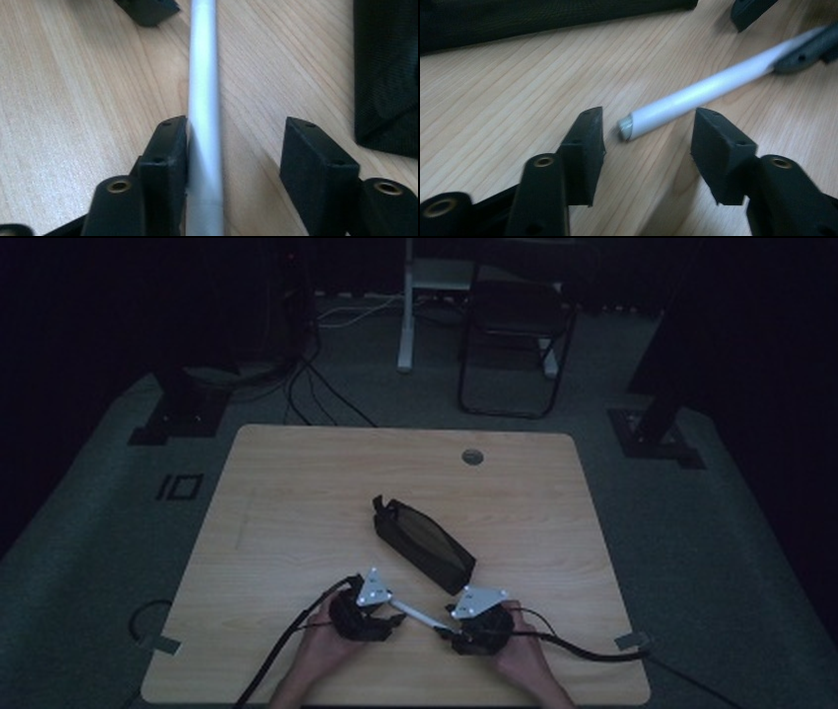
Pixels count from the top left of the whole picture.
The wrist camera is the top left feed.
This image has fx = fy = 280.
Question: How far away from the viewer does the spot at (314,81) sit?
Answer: roughly 13.2 cm

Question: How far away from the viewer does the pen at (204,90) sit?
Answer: roughly 10.2 cm

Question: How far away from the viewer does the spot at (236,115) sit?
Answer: roughly 12.2 cm

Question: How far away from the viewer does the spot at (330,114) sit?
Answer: roughly 12.4 cm

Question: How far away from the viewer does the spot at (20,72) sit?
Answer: roughly 12.6 cm

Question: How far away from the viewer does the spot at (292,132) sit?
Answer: roughly 8.6 cm

